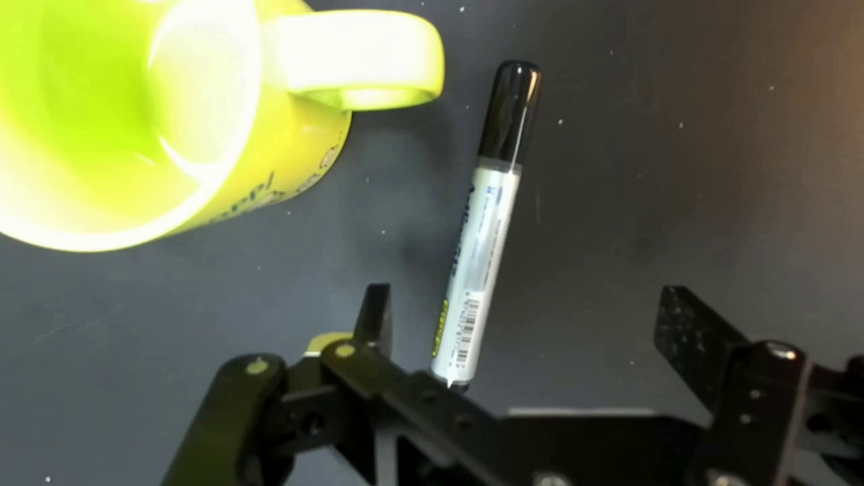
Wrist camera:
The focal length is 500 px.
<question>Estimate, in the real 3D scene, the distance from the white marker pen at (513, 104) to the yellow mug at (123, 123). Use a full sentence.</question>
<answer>distance from the white marker pen at (513, 104) to the yellow mug at (123, 123) is roughly 5.5 in</answer>
